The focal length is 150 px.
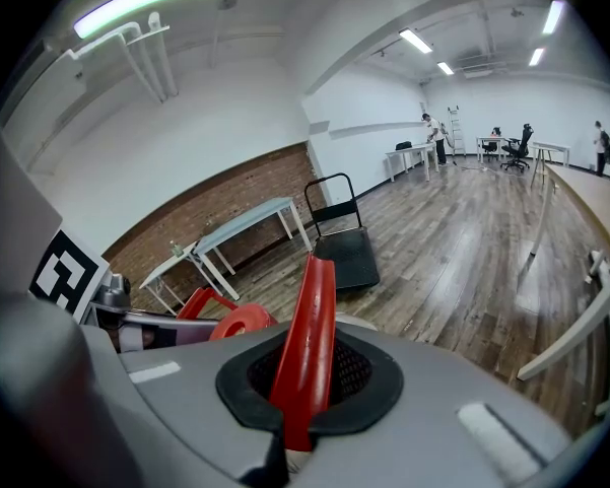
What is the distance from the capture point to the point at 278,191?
2.32 meters

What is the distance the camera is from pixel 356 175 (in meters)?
2.88

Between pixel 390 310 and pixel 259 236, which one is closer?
pixel 390 310

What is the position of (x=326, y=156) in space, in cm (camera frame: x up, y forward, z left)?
(146.6, 233.4, -34.4)

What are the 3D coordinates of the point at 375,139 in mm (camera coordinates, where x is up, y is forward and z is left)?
(2408, 2882, -1572)

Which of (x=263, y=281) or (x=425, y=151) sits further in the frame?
(x=425, y=151)

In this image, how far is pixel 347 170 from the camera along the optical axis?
9.100 feet

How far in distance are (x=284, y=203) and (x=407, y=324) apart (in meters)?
1.54

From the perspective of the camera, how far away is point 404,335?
0.71 m

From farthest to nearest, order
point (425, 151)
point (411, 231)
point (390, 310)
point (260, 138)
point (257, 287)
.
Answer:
point (425, 151), point (260, 138), point (257, 287), point (411, 231), point (390, 310)

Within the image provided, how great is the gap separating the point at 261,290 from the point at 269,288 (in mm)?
107

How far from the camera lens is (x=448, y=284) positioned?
80.3 centimetres

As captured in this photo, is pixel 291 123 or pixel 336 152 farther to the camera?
pixel 336 152

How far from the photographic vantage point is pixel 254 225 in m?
2.27

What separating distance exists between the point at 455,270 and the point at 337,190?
2.14 metres

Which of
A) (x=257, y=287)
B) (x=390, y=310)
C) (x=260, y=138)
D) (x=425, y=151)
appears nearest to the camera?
(x=390, y=310)

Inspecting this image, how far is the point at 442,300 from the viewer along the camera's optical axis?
74.3 cm

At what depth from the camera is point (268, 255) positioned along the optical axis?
2.34 m

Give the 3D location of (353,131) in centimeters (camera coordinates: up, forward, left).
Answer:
(231.5, 261.2, -96.8)

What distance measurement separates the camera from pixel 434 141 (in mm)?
2796

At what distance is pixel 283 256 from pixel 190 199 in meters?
1.52

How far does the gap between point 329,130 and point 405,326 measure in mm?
2990

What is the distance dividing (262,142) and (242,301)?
2126mm
